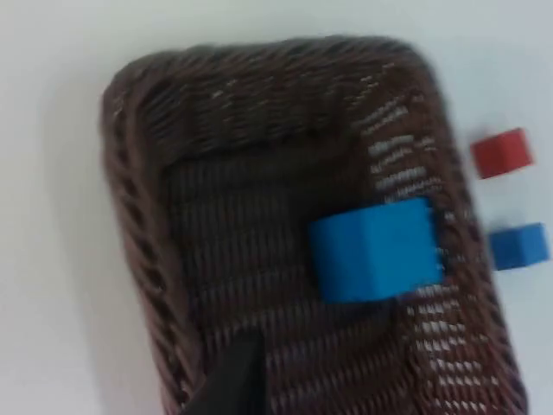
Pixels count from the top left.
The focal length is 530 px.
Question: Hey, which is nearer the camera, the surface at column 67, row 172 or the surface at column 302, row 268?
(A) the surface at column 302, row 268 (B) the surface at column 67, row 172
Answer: (B) the surface at column 67, row 172

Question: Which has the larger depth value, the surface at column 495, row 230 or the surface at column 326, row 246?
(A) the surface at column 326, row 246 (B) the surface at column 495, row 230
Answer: (B) the surface at column 495, row 230

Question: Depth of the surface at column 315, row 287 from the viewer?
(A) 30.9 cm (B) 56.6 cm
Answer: (A) 30.9 cm

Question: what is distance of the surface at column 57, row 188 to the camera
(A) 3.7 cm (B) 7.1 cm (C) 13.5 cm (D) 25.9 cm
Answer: (D) 25.9 cm

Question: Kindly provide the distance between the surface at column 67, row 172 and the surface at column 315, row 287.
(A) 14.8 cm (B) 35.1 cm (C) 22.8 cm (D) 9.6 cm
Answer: (A) 14.8 cm

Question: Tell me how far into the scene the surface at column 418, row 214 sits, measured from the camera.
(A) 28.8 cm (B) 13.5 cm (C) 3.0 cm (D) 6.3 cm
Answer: (A) 28.8 cm

